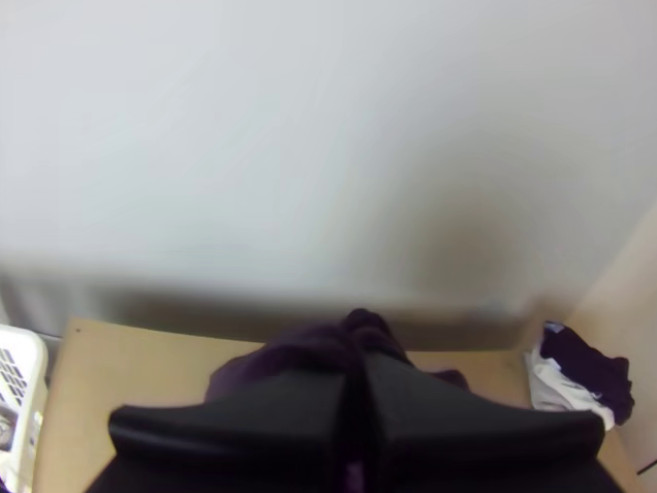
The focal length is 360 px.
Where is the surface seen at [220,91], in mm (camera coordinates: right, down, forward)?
(-179, -254, 527)

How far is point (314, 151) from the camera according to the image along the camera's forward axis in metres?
0.615

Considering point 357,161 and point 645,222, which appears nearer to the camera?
point 357,161

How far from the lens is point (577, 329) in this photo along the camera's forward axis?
1127mm

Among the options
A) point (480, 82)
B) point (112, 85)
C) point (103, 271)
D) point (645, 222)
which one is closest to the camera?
point (112, 85)

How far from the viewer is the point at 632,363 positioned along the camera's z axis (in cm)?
103.8

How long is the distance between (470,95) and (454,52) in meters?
0.091

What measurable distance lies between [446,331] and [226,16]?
95.6 centimetres

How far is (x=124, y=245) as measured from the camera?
66.4 centimetres

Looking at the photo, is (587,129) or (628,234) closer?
(587,129)

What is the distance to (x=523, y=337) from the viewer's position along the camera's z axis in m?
1.098

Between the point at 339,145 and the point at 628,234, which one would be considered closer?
the point at 339,145

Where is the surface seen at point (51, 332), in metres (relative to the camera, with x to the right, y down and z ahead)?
(-0.805, 0.229, 0.772)

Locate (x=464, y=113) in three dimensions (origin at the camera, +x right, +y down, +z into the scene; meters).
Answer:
(0.248, -0.252, 0.597)

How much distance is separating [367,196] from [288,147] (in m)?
0.182

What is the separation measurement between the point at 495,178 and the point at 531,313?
582 millimetres

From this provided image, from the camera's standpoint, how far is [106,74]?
1.537ft

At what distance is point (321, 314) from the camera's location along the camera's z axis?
0.859m

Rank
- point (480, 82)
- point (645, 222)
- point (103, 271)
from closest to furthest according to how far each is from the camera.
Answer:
1. point (480, 82)
2. point (103, 271)
3. point (645, 222)

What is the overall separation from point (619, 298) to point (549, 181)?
2.430 feet

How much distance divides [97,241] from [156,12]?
1.539 ft

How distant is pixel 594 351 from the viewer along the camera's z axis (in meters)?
0.653

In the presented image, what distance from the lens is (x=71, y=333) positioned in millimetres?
462
